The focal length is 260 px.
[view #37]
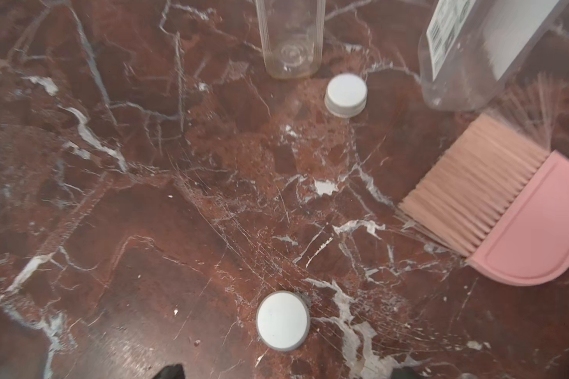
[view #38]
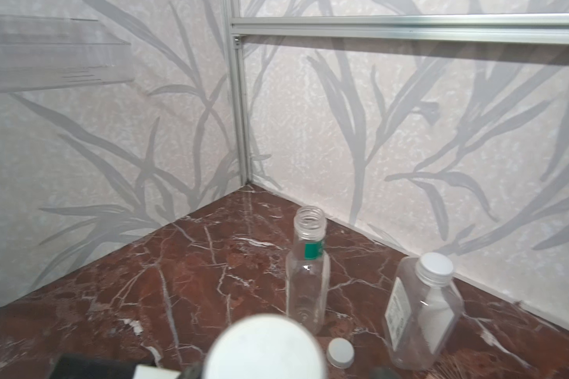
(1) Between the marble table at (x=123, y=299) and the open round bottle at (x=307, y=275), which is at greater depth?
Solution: The marble table
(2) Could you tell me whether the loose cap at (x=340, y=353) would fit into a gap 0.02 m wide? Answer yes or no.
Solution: No
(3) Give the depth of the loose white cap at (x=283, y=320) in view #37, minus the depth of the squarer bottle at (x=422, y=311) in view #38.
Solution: -0.127 m
